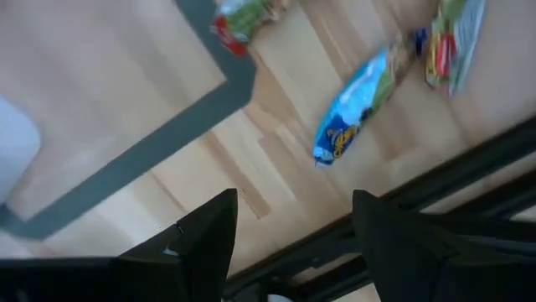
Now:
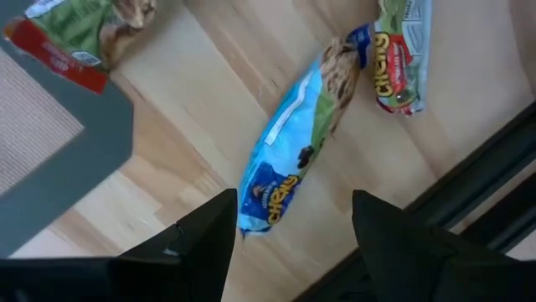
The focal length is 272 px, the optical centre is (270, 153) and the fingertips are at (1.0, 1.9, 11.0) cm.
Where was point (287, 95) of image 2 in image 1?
[359, 70]
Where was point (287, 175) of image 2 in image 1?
[351, 125]
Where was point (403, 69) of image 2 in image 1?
[448, 59]
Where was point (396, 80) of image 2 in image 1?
[441, 66]
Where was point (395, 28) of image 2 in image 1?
[447, 28]
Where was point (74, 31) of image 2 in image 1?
[242, 22]
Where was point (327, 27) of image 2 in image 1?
[396, 25]
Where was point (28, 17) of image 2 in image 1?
[224, 14]
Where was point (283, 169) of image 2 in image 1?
[349, 120]
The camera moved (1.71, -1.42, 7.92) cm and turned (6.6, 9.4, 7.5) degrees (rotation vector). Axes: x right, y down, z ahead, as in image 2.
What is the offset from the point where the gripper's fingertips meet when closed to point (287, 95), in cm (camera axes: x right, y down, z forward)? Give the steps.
Match in image 1: (359, 70)
Lens distortion: small
Corrected for the turn = (359, 70) rotated by (-6.6, -9.4, -7.5) degrees = (301, 98)
Shift in x = 301 − 287 = 14 px
Pixels from centre = 301 − 270 = 31 px
Depth = (focal length × move right − pixels from centre × move ahead) / shift = (272 × 1.71 − 31 × 7.92) / 14 = (465.12 − 245.52) / 14 = 219.6 / 14 = 15.7 cm
Right of the camera = (x − centre x) × depth / focal length = (287 − 270) × 15.7 / 272 = 1.0 cm
Down from the camera = (y − centre y) × depth / focal length = (95 − 153) × 15.7 / 272 = -3.3 cm
Offset = (right, down, depth) − fingertips = (1.0, -3.3, 15.7) − (1.0, 1.9, 11.0) = (0.0, -5.2, 4.7) cm
Would the fingertips close on that exact spot? no
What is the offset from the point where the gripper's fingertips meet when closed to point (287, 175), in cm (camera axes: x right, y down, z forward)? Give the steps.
Match in image 1: (351, 125)
Lens distortion: small
Corrected for the turn = (351, 125) rotated by (-6.6, -9.4, -7.5) degrees = (302, 150)
Shift in y = 150 − 175 = -25 px
Pixels from centre = 150 − 153 = -3 px
Depth = (focal length × move down − pixels from centre × move ahead) / shift = (272 × (-1.42) − (-3) × 7.92) / (-25) = (-386.24 − (-23.76)) / (-25) = -362.48 / (-25) = 14.5 cm
Right of the camera = (x − centre x) × depth / focal length = (287 − 270) × 14.5 / 272 = 0.9 cm
Down from the camera = (y − centre y) × depth / focal length = (175 − 153) × 14.5 / 272 = 1.2 cm
Offset = (right, down, depth) − fingertips = (0.9, 1.2, 14.5) − (1.0, 1.9, 11.0) = (-0.1, -0.7, 3.5) cm
Would the fingertips close on that exact spot? no
